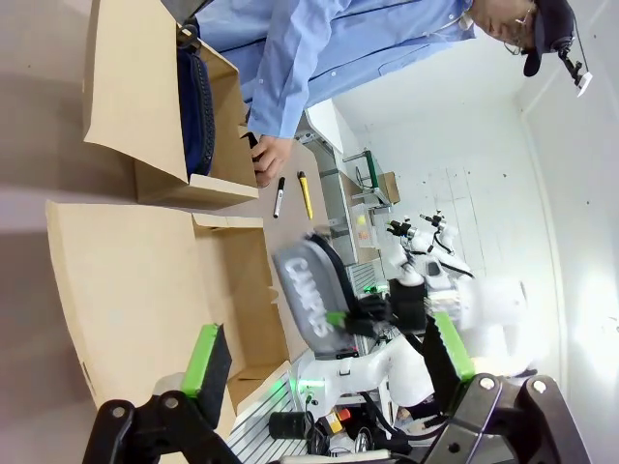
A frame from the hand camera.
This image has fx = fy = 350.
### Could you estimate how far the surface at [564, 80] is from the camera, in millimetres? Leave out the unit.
2797

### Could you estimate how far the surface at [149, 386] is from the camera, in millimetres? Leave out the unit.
240

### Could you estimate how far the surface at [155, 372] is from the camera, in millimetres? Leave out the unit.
254

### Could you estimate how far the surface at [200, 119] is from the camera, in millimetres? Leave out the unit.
415

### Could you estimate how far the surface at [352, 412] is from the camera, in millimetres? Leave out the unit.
1152

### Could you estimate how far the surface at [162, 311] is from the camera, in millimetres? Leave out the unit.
286

